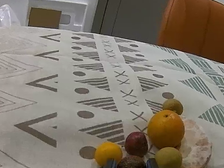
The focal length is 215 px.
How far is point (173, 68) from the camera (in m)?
0.407
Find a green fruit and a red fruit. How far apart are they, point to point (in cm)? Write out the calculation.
Green fruit: pixel (168, 160), depth ≈ 20.0 cm
Red fruit: pixel (136, 143), depth ≈ 20.7 cm
Gap in the image plane ≈ 3.4 cm
Depth gap = 20.7 − 20.0 = 0.7 cm
Distance = √(gap in the image plane² + depth gap²) = √(3.4² + 0.7²) = 3.5 cm
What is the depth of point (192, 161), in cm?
21.4
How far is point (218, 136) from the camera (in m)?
0.280
